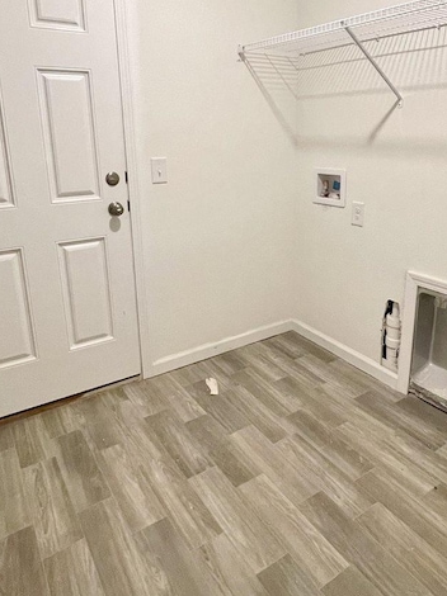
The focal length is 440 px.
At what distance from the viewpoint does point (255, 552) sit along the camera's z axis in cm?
148

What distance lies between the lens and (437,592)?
1.33 meters

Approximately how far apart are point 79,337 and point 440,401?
174 cm

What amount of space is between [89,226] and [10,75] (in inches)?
27.0

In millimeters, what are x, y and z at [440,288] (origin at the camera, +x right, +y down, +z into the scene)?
(963, -53, 1883)

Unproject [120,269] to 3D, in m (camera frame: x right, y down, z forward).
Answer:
(-0.50, -0.16, 2.18)

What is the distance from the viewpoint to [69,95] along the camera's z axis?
6.00 ft

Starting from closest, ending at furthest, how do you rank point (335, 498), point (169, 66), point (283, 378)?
point (335, 498), point (169, 66), point (283, 378)

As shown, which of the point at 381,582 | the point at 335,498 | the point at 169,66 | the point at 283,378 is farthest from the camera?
the point at 283,378

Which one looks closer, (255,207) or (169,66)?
(169,66)

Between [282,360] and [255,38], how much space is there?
1787mm

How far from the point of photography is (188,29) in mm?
1989

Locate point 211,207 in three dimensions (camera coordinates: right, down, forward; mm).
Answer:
(-60, -508, 2335)

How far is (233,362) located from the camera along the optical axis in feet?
8.42

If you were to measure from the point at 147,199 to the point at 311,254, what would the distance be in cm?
103

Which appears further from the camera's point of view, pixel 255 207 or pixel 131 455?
pixel 255 207

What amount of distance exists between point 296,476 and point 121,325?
110 centimetres

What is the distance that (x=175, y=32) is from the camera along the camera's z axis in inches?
77.3

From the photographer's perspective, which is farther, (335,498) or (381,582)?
(335,498)

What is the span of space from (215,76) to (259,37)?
0.36 metres

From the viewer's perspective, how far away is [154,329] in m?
2.39

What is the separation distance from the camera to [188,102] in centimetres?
209

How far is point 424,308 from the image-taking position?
211cm
